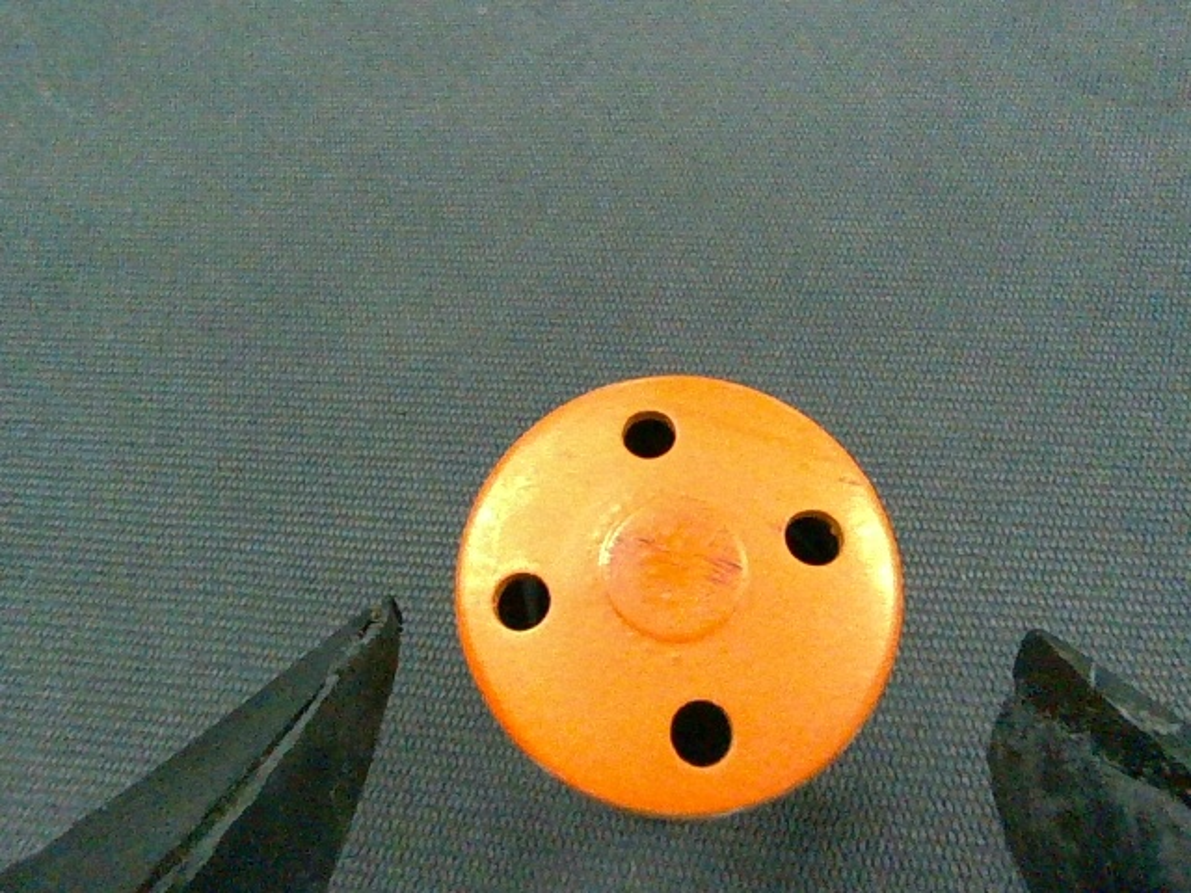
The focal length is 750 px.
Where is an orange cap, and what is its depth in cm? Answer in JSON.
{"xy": [680, 592], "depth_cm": 7.5}
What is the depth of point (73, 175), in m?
0.219
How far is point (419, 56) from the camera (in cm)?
23.5
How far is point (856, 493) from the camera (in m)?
0.079
